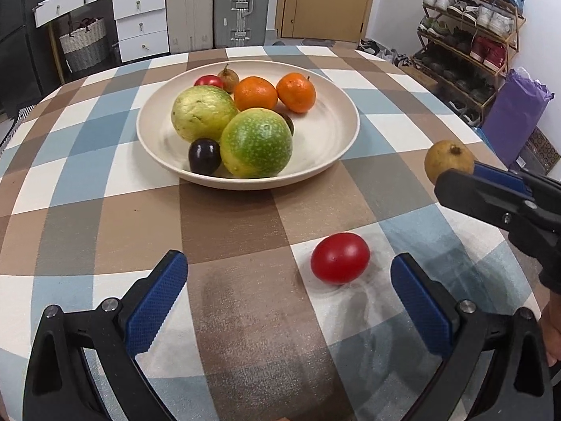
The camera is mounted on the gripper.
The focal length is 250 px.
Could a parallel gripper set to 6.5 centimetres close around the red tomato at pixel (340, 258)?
Yes.
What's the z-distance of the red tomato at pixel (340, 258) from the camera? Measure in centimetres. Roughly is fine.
About 12 centimetres from the camera.
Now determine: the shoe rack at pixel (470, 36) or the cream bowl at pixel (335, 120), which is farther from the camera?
The shoe rack is deeper.
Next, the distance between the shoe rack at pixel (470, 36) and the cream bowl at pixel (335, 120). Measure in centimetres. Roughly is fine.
It comes to 152 centimetres.
